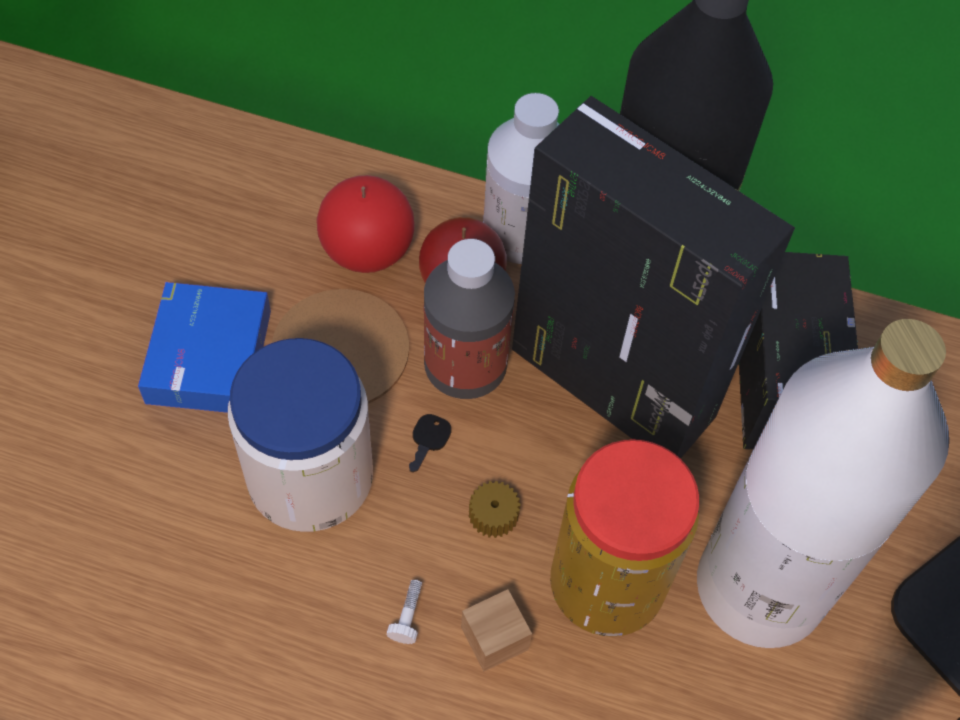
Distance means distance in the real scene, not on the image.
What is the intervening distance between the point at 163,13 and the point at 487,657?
1757 millimetres

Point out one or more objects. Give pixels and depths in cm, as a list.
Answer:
- bottle (467,322): 84.4 cm
- key (429,437): 90.7 cm

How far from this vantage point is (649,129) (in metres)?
0.775

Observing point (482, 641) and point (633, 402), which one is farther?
point (633, 402)

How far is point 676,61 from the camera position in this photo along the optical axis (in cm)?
74.4

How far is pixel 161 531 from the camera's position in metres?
0.867

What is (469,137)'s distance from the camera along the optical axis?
2.149m

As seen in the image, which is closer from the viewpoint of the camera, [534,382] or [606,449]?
[606,449]

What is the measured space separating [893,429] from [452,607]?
342 mm

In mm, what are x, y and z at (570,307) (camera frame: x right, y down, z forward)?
(60, -35, 847)

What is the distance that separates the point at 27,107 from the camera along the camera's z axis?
104.8 cm

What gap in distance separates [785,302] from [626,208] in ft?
0.689

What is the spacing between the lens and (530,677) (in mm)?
826

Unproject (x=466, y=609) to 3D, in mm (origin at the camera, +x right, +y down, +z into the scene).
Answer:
(-9, 158, 813)

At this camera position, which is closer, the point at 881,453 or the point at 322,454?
the point at 881,453

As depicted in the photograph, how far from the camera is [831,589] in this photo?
2.467 ft

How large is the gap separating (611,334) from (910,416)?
254mm

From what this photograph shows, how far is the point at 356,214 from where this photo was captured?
92.6cm
